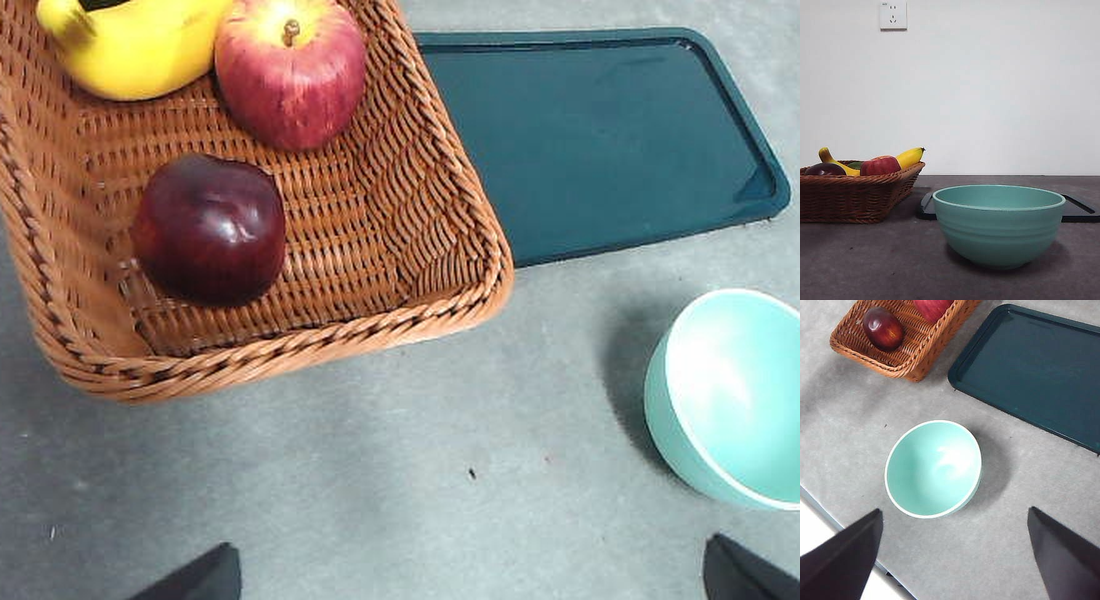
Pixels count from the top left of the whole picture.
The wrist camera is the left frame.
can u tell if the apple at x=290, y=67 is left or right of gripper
left

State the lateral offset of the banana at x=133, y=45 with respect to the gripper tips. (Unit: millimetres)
148 millimetres left

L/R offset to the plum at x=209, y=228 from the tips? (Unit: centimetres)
11 centimetres left

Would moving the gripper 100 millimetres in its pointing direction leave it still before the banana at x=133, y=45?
yes

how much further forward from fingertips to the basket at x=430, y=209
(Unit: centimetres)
about 26 centimetres

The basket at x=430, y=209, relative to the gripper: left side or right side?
left

